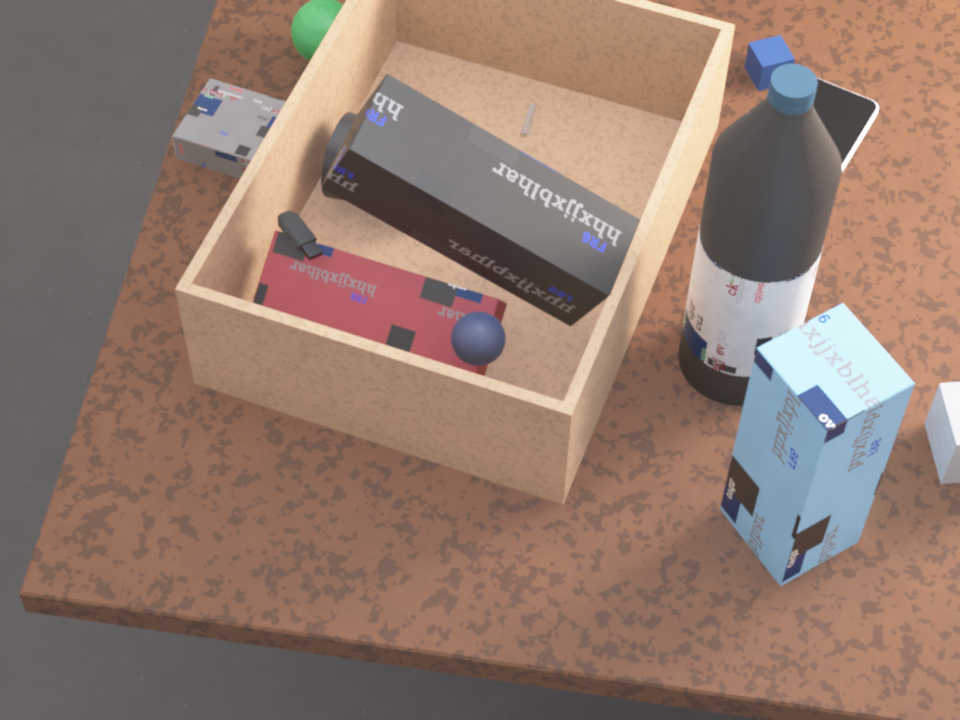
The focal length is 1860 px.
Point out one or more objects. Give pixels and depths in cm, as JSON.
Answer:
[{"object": "box", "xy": [225, 127], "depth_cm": 154.2}]

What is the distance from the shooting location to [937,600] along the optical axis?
133.1 cm

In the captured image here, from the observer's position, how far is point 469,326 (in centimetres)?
134.0

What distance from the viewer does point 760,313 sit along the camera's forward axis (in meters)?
1.327

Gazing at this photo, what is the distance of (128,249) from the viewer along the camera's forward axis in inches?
89.74

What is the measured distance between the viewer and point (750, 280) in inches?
51.11

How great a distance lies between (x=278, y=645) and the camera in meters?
1.331

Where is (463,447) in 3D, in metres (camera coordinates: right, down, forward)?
(-0.012, 0.064, 1.361)

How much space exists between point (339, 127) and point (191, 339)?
0.223m

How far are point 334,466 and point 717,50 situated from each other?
44.7 centimetres

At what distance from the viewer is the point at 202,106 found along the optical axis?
5.104 feet

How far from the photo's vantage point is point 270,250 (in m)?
1.411

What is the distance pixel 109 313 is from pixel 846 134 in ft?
3.288

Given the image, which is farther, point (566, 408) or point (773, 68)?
point (773, 68)

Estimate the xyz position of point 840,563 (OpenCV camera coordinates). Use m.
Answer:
(0.261, 0.147, 1.347)

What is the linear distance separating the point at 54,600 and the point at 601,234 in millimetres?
471

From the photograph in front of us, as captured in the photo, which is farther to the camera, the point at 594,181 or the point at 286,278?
the point at 594,181

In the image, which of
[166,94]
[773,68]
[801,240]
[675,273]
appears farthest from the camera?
[166,94]
